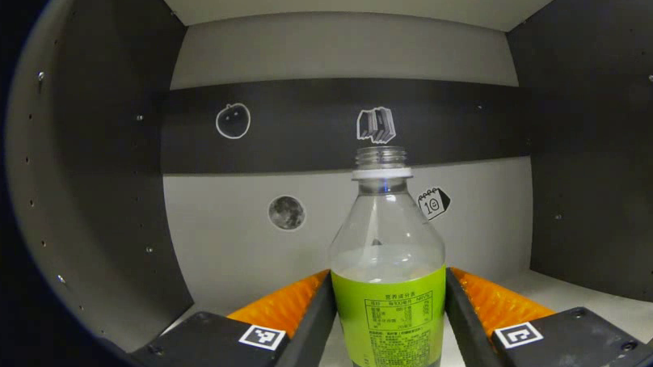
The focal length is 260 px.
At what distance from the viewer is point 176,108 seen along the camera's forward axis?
0.275 meters

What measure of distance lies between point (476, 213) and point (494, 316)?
24.0cm

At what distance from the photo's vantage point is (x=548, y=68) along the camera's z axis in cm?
21.0

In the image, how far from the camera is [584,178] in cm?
18.9

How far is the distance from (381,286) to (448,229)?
8.71 inches

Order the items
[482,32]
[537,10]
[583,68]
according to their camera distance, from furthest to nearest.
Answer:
[482,32] > [537,10] > [583,68]

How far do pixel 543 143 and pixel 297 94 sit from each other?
12.97 inches

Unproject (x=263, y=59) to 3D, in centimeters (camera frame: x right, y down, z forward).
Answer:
(-8.3, -16.1, 27.1)

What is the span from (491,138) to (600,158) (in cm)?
14.8

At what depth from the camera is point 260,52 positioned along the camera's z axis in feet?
0.888

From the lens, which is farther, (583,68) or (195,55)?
(195,55)

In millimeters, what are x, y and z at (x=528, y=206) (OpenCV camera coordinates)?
(282, 50, 286)

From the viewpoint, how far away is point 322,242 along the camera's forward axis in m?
0.286

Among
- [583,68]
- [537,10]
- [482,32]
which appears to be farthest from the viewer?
[482,32]

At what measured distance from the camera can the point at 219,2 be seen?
0.228 meters

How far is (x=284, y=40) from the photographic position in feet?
0.882

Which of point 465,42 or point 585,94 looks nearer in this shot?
point 585,94

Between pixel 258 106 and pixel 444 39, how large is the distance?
0.259m

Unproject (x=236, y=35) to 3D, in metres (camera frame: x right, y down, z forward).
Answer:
(-0.130, -0.205, 0.269)

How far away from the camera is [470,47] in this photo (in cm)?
26.6

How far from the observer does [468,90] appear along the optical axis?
269mm

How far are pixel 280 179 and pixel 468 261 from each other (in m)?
0.263

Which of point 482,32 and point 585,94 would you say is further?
point 482,32
